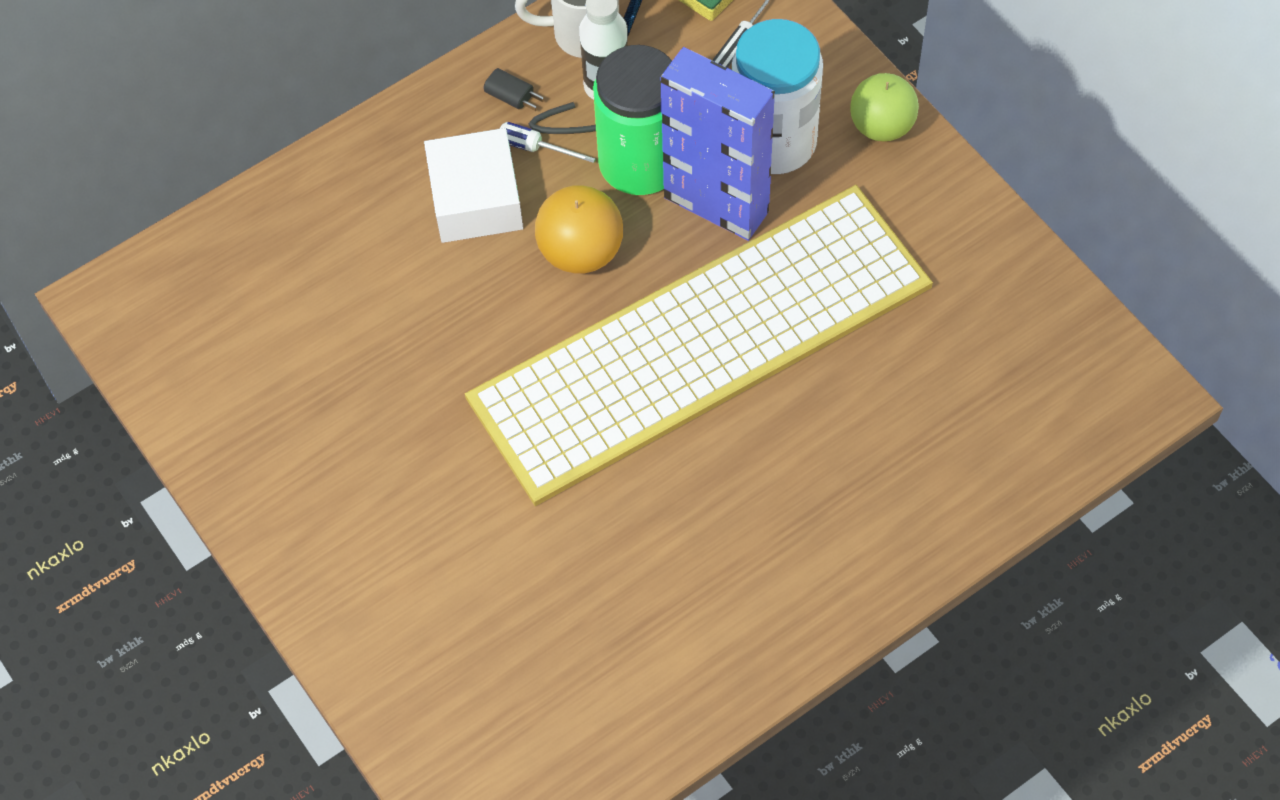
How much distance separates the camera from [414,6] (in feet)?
8.792

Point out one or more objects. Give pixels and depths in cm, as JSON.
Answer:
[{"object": "jar", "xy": [631, 118], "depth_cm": 203.4}, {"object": "screwdriver", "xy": [533, 140], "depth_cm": 215.5}]

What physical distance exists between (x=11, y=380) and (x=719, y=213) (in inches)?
46.68

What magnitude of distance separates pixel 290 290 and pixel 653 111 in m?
0.391

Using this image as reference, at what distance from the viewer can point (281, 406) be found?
2048 mm

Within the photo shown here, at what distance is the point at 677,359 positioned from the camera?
2042 mm

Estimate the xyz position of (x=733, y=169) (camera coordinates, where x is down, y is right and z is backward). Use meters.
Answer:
(-0.212, 0.086, -2.026)

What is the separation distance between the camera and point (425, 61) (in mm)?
2780

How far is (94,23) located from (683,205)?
0.698m

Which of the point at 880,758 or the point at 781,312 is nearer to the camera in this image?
the point at 781,312

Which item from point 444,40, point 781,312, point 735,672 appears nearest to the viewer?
point 735,672

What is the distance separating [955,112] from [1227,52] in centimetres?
64.0

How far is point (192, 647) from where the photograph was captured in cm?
269.0

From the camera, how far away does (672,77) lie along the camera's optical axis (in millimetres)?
1965

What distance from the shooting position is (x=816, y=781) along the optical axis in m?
2.592

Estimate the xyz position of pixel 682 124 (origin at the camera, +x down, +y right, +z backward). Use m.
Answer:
(-0.252, 0.039, -2.012)

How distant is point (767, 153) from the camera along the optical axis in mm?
2031

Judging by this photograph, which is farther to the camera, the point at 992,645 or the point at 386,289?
the point at 992,645
